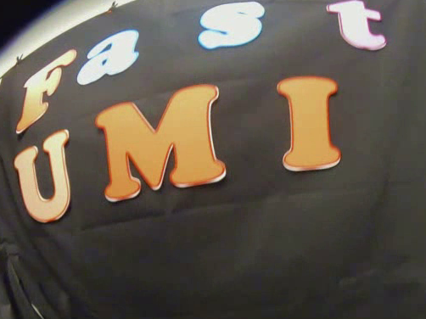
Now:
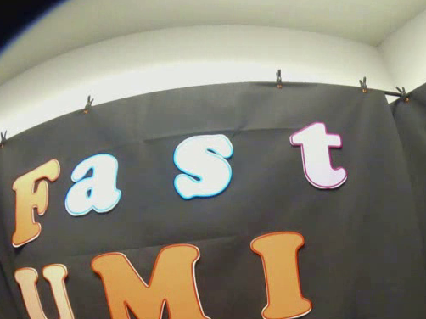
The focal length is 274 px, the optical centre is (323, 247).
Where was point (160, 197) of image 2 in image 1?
[181, 51]
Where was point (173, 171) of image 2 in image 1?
[198, 30]
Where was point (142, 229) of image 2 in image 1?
[156, 79]
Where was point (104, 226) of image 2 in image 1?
[116, 85]
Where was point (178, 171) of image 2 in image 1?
[203, 29]
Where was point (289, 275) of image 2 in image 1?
[318, 120]
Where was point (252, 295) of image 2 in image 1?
[273, 139]
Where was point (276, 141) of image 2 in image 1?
[311, 9]
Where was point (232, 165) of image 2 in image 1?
[262, 23]
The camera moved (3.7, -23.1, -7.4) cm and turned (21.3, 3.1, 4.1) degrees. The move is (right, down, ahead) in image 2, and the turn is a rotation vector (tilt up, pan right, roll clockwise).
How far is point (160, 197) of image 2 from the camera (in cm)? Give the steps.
In image 1: (181, 51)
Lens distortion: too large to triangulate
Estimated depth ≈ 76.6 cm
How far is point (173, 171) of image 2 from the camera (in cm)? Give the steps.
In image 1: (198, 30)
Lens distortion: too large to triangulate
Estimated depth ≈ 78.7 cm
